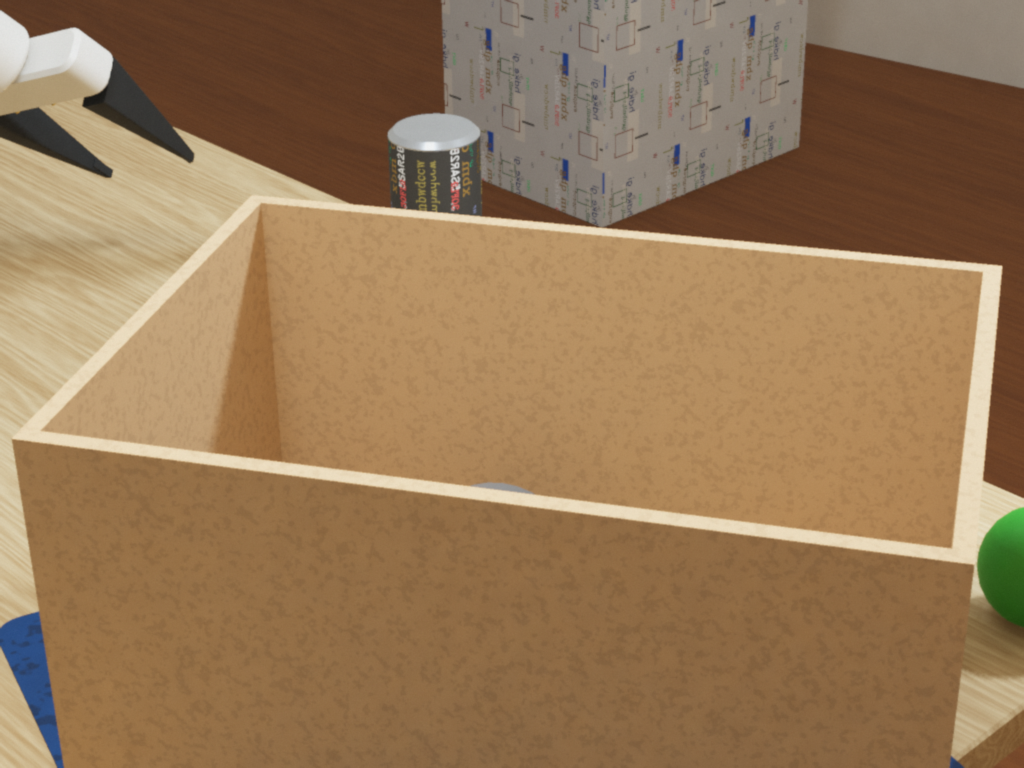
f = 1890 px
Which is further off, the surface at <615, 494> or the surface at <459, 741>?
the surface at <615, 494>

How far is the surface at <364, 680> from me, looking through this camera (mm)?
775mm

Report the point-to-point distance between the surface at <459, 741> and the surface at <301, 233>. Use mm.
314mm

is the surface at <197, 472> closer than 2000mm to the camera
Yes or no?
yes

